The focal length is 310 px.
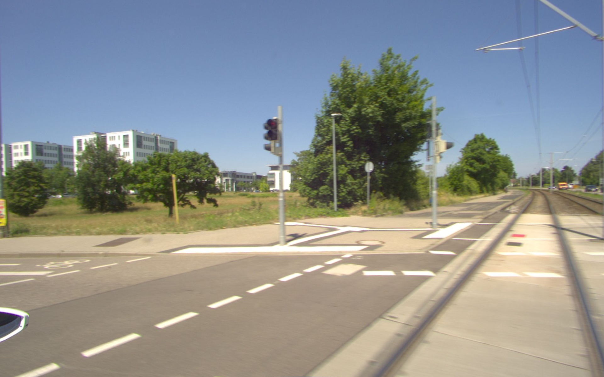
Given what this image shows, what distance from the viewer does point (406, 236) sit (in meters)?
9.44

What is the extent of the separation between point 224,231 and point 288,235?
2.25 m

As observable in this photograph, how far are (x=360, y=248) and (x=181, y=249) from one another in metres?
4.60

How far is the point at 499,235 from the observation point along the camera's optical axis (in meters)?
9.95

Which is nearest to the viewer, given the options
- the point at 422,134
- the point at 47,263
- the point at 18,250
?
the point at 47,263

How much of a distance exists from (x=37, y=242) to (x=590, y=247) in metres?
15.0

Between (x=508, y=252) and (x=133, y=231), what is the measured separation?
1082 centimetres

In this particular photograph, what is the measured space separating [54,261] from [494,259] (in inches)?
385

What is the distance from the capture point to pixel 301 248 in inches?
310

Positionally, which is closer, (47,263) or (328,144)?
(47,263)

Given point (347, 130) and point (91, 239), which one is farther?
point (347, 130)

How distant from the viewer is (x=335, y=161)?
56.6ft

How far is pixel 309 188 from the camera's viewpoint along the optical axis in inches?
722

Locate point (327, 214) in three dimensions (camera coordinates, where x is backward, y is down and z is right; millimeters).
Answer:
(-16375, 1027, 1352)

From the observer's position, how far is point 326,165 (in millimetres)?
17975

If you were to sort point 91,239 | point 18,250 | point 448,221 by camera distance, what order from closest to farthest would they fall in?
point 18,250, point 91,239, point 448,221

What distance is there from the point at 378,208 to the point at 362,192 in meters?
1.35

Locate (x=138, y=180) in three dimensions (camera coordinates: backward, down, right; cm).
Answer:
(-2956, -126, -1564)

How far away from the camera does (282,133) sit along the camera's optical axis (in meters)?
8.13

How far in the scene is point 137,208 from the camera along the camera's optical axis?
198 feet

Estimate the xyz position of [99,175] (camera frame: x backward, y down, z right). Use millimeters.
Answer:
(-53220, -3147, -34934)

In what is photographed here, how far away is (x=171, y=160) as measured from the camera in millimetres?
28096

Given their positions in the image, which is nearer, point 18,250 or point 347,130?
point 18,250
